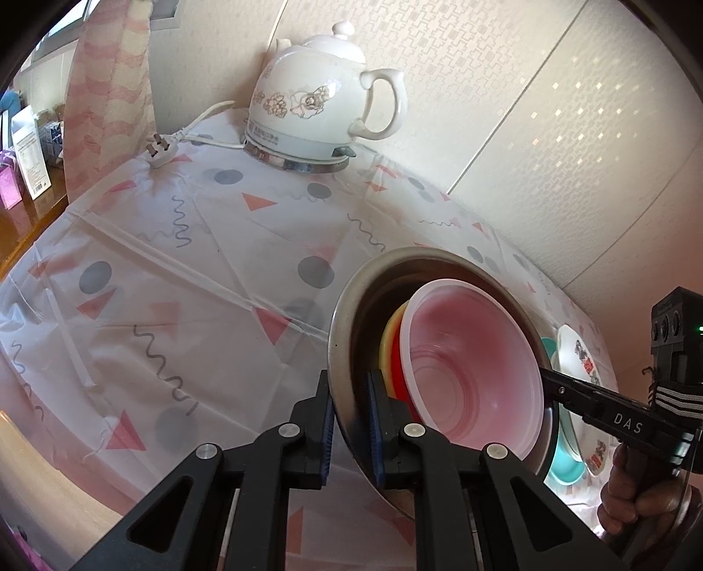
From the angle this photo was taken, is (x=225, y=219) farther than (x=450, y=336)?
Yes

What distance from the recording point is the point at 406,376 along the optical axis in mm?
110

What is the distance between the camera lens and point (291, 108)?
224 mm

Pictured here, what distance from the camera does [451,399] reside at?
168mm

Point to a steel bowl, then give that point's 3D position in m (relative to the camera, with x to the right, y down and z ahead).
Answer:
(347, 316), at (-0.001, 0.005, 0.124)

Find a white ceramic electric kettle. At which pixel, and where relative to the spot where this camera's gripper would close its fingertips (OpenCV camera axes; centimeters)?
(312, 101), offset (-3.8, -24.8, 8.9)

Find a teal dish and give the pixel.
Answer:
(567,466)

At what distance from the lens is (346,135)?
272 mm

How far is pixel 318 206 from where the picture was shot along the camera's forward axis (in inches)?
10.36

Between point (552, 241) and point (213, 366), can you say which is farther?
point (552, 241)

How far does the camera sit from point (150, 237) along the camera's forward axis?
0.559 feet

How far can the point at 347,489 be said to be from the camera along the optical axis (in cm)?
13.6

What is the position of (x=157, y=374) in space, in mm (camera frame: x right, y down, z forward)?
(-114, 40, 128)

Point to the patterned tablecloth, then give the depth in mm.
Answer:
(176, 264), 170 mm

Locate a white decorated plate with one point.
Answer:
(580,365)

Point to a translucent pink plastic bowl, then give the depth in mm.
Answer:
(475,365), 174 mm

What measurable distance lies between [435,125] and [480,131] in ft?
0.246

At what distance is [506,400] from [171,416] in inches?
8.33

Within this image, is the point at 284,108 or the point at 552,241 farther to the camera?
the point at 552,241

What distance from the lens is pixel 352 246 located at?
0.250 metres

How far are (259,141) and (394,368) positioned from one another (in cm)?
29.7

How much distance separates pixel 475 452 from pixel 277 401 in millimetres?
117

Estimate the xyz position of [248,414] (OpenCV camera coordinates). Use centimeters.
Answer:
(-5.8, 6.2, 14.0)
